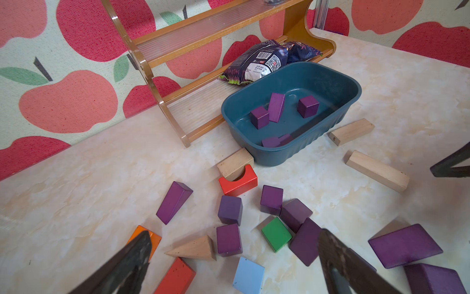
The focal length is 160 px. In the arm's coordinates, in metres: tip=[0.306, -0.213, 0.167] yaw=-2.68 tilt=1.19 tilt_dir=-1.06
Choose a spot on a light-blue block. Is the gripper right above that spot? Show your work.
Light-blue block: at (250, 272)
Going straight down, the gripper lands at: (248, 266)
Gap right in the image ~ 0.003 m
Gap up in the image ~ -0.006 m
Image right, in the arm's axes = (cos(yaw), sin(yaw)) = (cos(-2.68), sin(-2.68)) = (-0.895, -0.445)
Image up, in the arm's axes = (-sin(yaw), cos(yaw)) = (0.445, -0.895)
Move = gap right * image right + gap up * image up = 0.003 * (-0.895, -0.445) + (-0.006) * (0.445, -0.895) = (-0.005, 0.004) m
New position = tip + move = (0.306, -0.213) + (-0.005, 0.004) = (0.301, -0.209) m
Distance to move = sqrt((-0.005)**2 + 0.004**2) = 0.006 m
Lined up (within 0.02 m)? 0.006 < 0.02, so yes
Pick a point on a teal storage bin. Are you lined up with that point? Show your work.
Teal storage bin: at (301, 80)
Going straight down, the gripper lands at: (248, 266)
Gap right in the image ~ 0.151 m
Gap up in the image ~ 0.337 m
Image right, in the arm's axes = (cos(yaw), sin(yaw)) = (cos(-2.68), sin(-2.68)) = (-0.895, -0.445)
Image up, in the arm's axes = (-sin(yaw), cos(yaw)) = (0.445, -0.895)
Move = gap right * image right + gap up * image up = 0.151 * (-0.895, -0.445) + 0.337 * (0.445, -0.895) = (0.015, -0.369) m
New position = tip + move = (0.306, -0.213) + (0.015, -0.369) = (0.321, -0.582) m
Distance to move = sqrt(0.015**2 + (-0.369)**2) = 0.369 m
Lined up (within 0.02 m)? 0.369 >= 0.02, so no
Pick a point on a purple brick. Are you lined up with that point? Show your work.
Purple brick: at (407, 245)
Going straight down, the gripper lands at: (248, 266)
Gap right in the image ~ 0.188 m
Gap up in the image ~ 0.016 m
Image right, in the arm's axes = (cos(yaw), sin(yaw)) = (cos(-2.68), sin(-2.68)) = (-0.895, -0.445)
Image up, in the arm's axes = (-sin(yaw), cos(yaw)) = (0.445, -0.895)
Move = gap right * image right + gap up * image up = 0.188 * (-0.895, -0.445) + 0.016 * (0.445, -0.895) = (-0.161, -0.098) m
New position = tip + move = (0.306, -0.213) + (-0.161, -0.098) = (0.145, -0.311) m
Distance to move = sqrt((-0.161)**2 + (-0.098)**2) = 0.188 m
Lined up (within 0.02 m)? 0.188 >= 0.02, so no
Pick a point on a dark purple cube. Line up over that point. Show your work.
Dark purple cube: at (307, 106)
Going straight down, the gripper lands at: (248, 266)
Gap right in the image ~ 0.137 m
Gap up in the image ~ 0.244 m
Image right, in the arm's axes = (cos(yaw), sin(yaw)) = (cos(-2.68), sin(-2.68)) = (-0.895, -0.445)
Image up, in the arm's axes = (-sin(yaw), cos(yaw)) = (0.445, -0.895)
Move = gap right * image right + gap up * image up = 0.137 * (-0.895, -0.445) + 0.244 * (0.445, -0.895) = (-0.014, -0.279) m
New position = tip + move = (0.306, -0.213) + (-0.014, -0.279) = (0.292, -0.492) m
Distance to move = sqrt((-0.014)**2 + (-0.279)**2) = 0.279 m
Lined up to begin with (within 0.02 m)? 0.279 >= 0.02, so no
